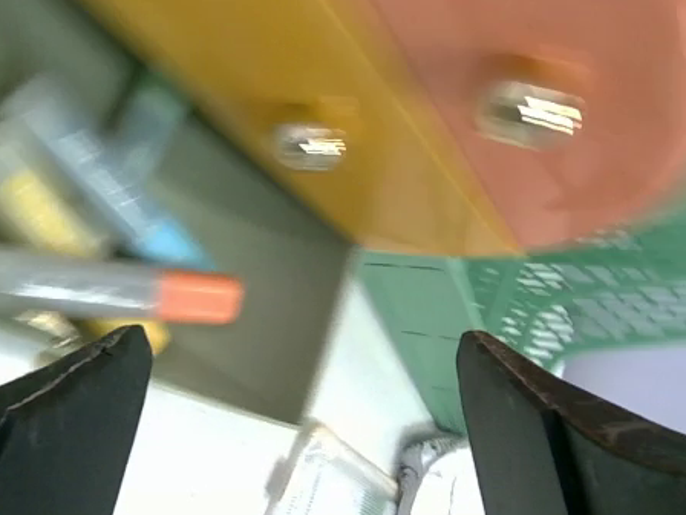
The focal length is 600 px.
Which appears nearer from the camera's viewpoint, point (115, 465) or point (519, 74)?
point (115, 465)

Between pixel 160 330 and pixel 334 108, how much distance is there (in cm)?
13.8

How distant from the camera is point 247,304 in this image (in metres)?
0.30

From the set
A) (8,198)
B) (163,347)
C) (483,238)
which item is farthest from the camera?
(163,347)

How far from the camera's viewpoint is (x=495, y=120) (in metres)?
0.17

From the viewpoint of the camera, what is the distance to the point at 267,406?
11.05 inches

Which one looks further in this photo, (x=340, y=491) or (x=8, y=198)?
(x=340, y=491)

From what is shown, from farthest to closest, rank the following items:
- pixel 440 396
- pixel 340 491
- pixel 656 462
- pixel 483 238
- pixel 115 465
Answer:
pixel 440 396
pixel 340 491
pixel 483 238
pixel 115 465
pixel 656 462

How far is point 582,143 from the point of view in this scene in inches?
7.23

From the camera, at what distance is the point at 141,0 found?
176 mm

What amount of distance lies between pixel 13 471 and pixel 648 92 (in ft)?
0.54

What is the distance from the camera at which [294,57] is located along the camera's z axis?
180 millimetres

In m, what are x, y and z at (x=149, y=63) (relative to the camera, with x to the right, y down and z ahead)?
(-0.089, -0.089, 0.274)

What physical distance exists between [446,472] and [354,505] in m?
0.13

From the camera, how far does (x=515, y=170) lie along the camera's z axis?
0.20 metres

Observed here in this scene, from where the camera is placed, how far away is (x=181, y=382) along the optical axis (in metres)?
0.28

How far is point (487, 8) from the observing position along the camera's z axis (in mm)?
148

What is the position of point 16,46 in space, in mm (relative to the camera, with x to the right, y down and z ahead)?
(-125, -81, 226)

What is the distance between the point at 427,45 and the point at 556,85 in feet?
0.12

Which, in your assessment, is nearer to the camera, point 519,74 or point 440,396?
point 519,74

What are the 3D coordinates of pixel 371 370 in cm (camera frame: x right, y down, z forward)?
(2.3, 9.3, 49.6)

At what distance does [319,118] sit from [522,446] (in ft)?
0.43
